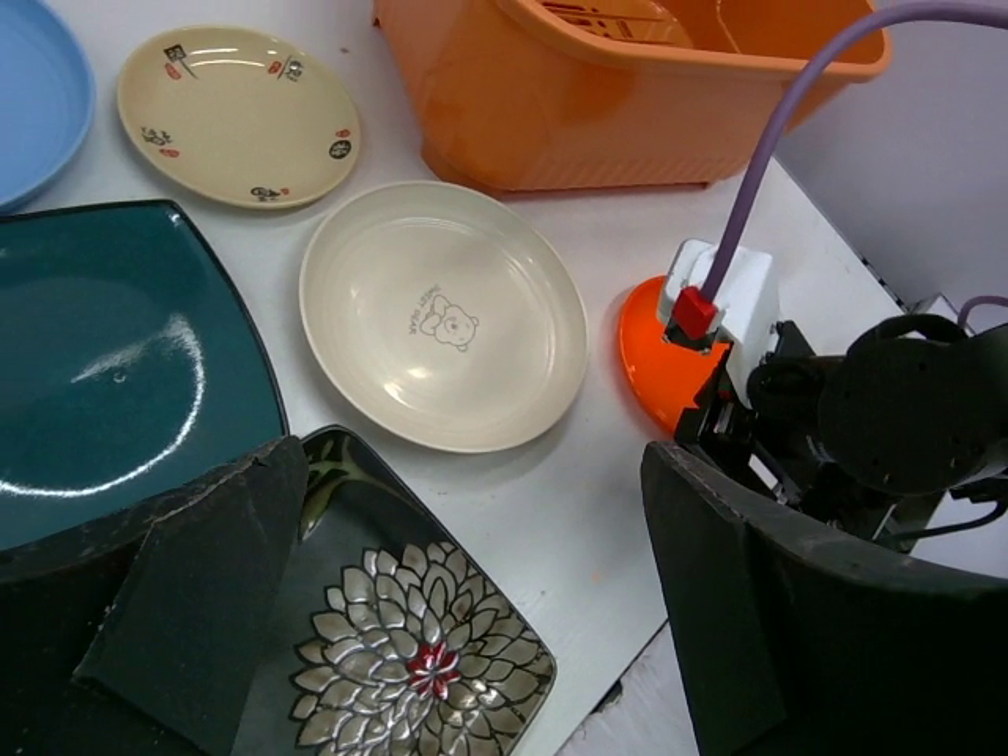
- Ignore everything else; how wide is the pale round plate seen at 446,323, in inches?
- 8 in wide.
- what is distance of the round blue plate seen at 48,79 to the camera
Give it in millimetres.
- About 379 mm from the camera.
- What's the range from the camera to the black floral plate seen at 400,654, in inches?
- Estimated at 13 in.
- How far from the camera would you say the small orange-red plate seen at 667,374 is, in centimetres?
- The camera is 49 cm from the small orange-red plate seen at 667,374.
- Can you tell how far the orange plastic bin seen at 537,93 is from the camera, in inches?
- Close to 15 in.
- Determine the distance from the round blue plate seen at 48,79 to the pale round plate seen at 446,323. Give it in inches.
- ~11 in
